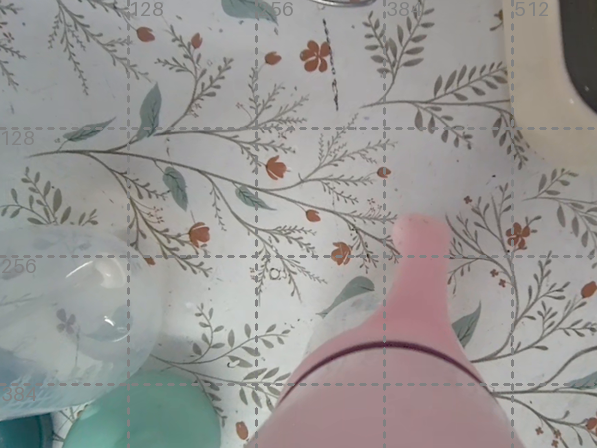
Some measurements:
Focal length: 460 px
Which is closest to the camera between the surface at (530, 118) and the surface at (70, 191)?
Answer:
The surface at (530, 118).
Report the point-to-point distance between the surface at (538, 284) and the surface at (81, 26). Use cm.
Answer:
28.4 centimeters.
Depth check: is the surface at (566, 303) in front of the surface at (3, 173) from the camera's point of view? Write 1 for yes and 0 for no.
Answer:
1
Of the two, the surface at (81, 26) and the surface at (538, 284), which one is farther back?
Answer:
The surface at (81, 26).
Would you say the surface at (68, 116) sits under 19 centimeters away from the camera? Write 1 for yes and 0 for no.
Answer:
0
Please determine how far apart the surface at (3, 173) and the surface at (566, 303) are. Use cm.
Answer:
31.7 centimeters.
